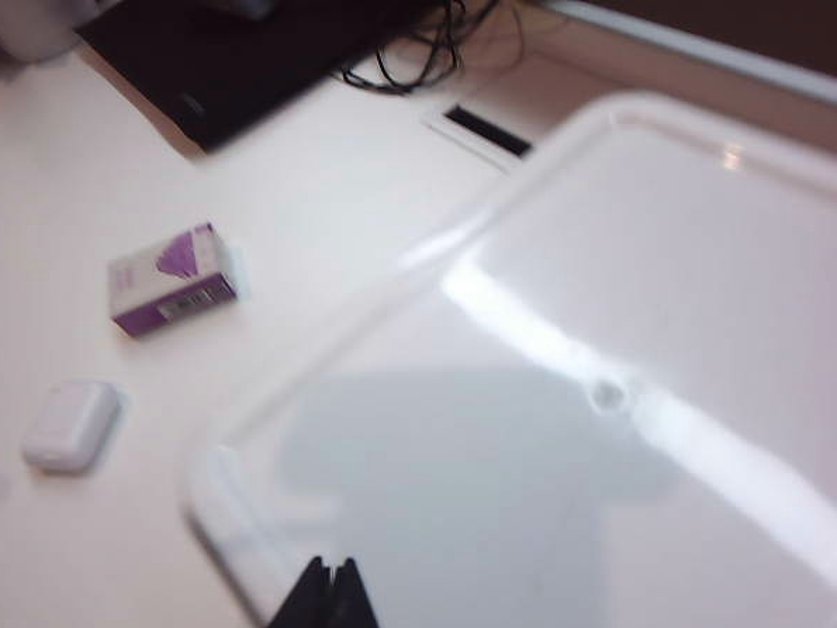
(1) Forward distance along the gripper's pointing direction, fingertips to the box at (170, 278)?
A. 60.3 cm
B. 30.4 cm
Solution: B
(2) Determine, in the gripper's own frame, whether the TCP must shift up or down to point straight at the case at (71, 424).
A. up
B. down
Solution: B
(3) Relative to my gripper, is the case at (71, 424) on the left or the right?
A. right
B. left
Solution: B
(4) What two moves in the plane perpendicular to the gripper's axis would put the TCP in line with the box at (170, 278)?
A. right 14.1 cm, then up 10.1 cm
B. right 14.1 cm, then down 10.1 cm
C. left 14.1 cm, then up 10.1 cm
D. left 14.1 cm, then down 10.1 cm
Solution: D
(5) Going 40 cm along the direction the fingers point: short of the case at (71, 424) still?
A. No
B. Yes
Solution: A
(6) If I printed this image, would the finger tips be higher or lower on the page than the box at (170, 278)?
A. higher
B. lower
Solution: B
